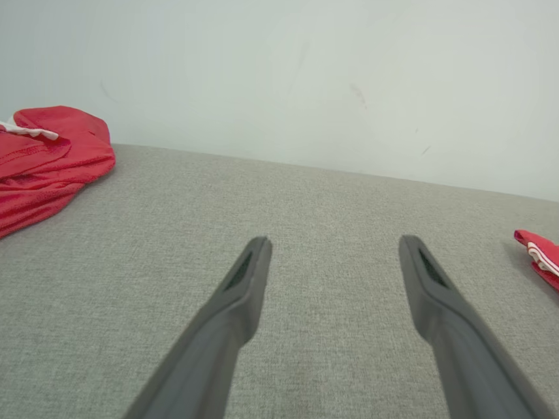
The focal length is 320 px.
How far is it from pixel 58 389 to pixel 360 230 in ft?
0.773

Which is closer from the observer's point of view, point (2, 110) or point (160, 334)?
point (160, 334)

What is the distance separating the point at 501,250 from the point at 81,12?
2.196 ft

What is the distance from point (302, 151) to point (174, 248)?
1.332ft

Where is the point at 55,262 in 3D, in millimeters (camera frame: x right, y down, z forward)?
(-155, 36, 248)

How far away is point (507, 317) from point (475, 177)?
505 mm

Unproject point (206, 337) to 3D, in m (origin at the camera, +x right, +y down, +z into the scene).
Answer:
(-0.015, 0.027, 0.071)

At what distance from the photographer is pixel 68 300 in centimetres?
22.1

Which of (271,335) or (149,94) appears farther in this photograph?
(149,94)

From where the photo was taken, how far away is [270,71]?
549 mm

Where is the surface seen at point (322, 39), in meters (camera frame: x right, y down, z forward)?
(0.070, -0.280, 0.516)

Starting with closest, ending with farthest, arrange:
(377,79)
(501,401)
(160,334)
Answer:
(501,401) → (160,334) → (377,79)

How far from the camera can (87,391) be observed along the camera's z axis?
0.177 m

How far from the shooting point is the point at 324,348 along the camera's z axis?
7.86 inches

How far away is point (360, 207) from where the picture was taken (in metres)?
0.339

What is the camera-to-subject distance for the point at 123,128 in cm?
62.0

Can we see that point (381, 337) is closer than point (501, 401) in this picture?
No

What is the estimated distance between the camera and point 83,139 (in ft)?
1.179

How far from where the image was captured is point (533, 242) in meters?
0.270

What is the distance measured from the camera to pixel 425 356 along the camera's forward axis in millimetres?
199

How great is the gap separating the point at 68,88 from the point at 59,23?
0.103 metres

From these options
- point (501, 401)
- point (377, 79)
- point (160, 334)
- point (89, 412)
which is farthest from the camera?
point (377, 79)

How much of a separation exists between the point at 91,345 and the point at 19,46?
0.587m
